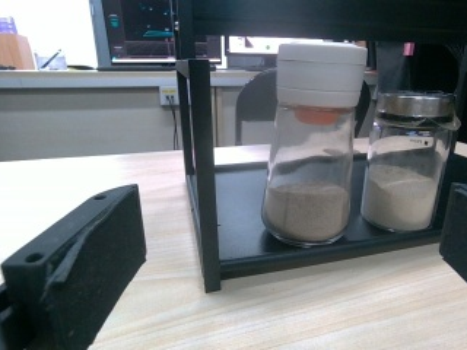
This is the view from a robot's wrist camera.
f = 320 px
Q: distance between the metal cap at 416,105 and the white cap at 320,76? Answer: About 0.091 metres.
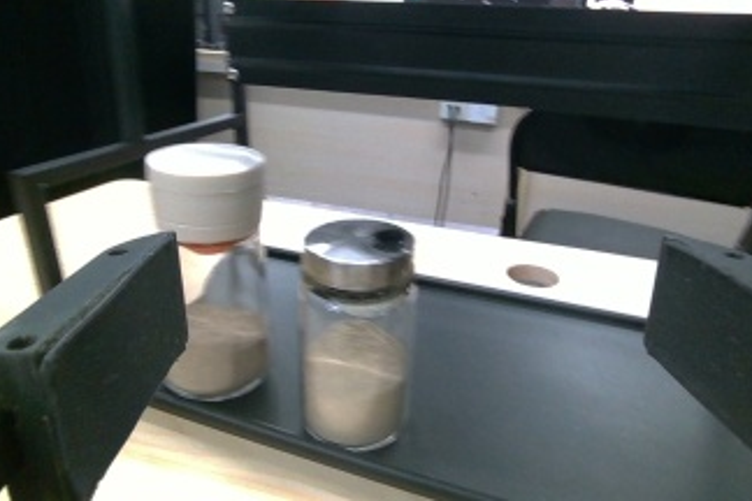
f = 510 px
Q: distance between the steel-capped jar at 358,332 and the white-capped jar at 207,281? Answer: About 0.084 metres.
